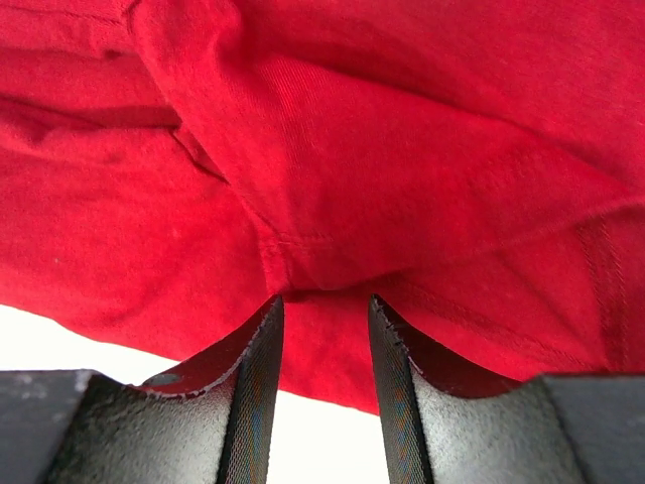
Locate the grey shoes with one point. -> not in this picture
How far should the hand move laterally to line up with the shirt at pixel <353, 151>? (in cm) -> right by 0.8 centimeters
